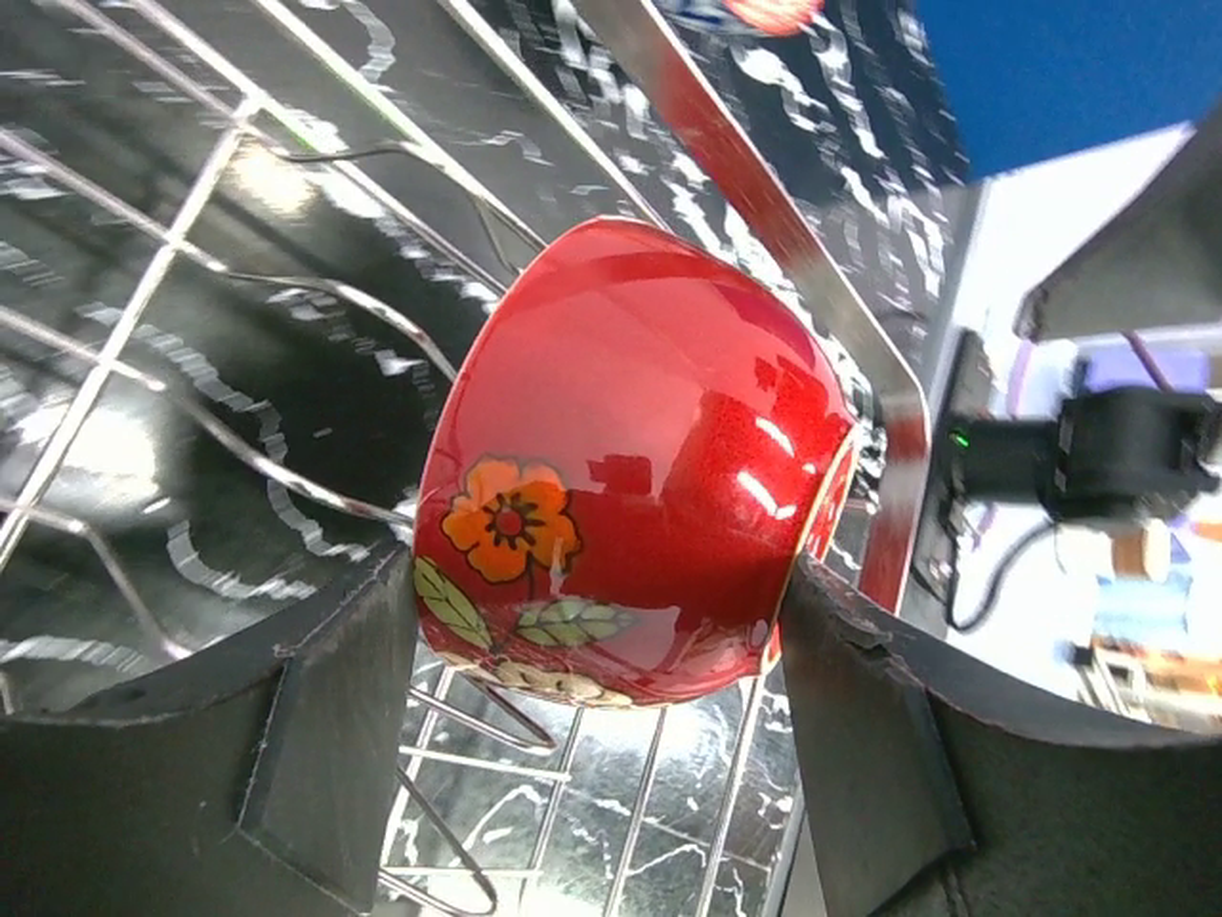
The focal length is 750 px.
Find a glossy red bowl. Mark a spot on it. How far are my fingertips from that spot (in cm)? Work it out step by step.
Where the fingertips would meet: at (604, 562), depth ≈ 14.9 cm
Glossy red bowl: at (642, 453), depth ≈ 12.7 cm
Ahead = object depth − fingertip depth = 12.7 − 14.9 = -2.2 cm
Right of the fingertips ≈ 0.7 cm
Down from the fingertips ≈ -2.1 cm
Distance = √(ahead² + right² + down²) = √((-2.2)² + 0.7² + (-2.1)²) = 3.1 cm
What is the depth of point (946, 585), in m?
0.537
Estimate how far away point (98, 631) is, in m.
0.170
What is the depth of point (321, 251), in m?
0.206
